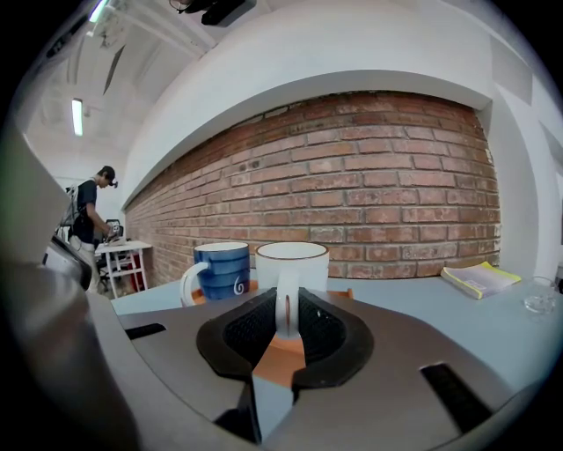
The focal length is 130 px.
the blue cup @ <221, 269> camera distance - 140 millimeters.
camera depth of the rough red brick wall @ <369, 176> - 364 millimeters.
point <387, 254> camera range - 347 millimeters.
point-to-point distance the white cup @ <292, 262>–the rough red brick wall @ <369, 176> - 405 millimeters.
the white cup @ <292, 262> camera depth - 113 millimeters.
